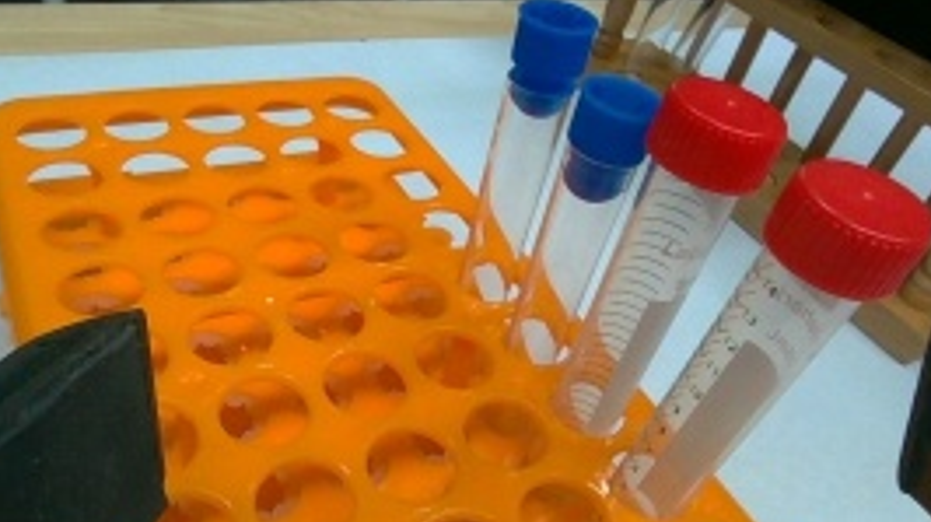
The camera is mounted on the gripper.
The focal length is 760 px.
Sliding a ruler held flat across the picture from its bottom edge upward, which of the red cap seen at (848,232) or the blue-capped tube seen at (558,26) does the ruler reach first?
the red cap

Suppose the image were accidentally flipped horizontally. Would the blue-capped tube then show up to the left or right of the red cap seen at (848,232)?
right

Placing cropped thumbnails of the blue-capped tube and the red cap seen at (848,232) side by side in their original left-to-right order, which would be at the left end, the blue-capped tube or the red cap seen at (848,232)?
the blue-capped tube

